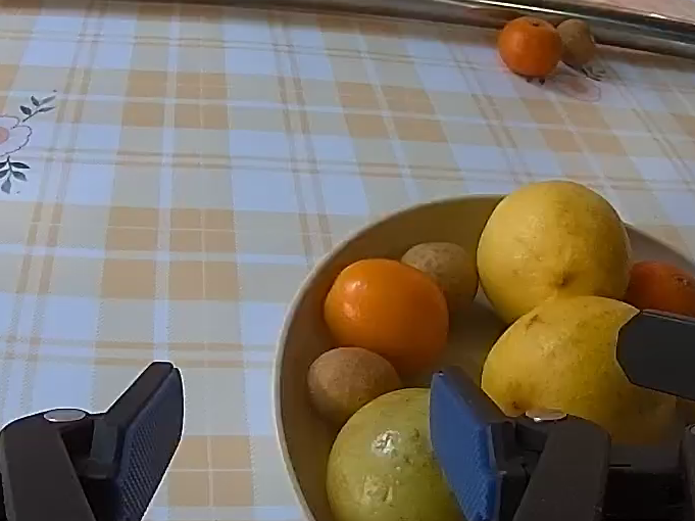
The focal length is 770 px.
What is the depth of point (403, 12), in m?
0.451
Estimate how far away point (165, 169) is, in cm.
31.8
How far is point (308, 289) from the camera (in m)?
0.237
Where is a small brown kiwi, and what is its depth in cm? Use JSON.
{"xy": [347, 377], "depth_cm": 21.2}
